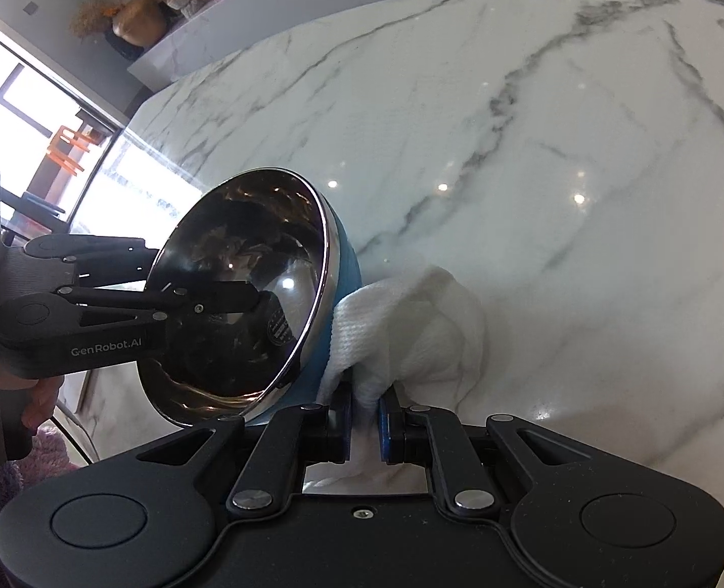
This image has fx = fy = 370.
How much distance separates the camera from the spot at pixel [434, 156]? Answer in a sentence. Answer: That's 227 mm.
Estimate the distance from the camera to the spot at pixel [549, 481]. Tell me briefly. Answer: Looks like 56 mm.
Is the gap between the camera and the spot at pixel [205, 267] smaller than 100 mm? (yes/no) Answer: No.
